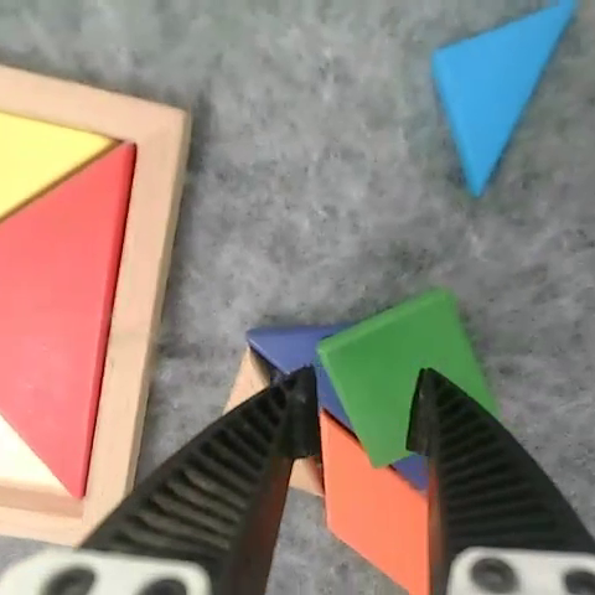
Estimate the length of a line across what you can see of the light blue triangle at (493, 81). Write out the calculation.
Real size ≈ 2.5 cm
Edge pixels: (434, 51), (528, 99)
Size in the image = √((528 − 434)² + (99 − 51)²) = 106 px
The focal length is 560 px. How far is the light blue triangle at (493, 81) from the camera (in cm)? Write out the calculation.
Depth = focal length × real size ÷ size in the image = 560 × 2.5 ÷ 106 = 13.2 cm
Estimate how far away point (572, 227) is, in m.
0.15
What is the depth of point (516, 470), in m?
0.09
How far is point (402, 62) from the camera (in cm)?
13.7
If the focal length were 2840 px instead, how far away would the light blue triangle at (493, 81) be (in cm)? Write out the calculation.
Depth = focal length × real size ÷ size in the image = 2840 × 2.5 ÷ 106 = 67.0 cm
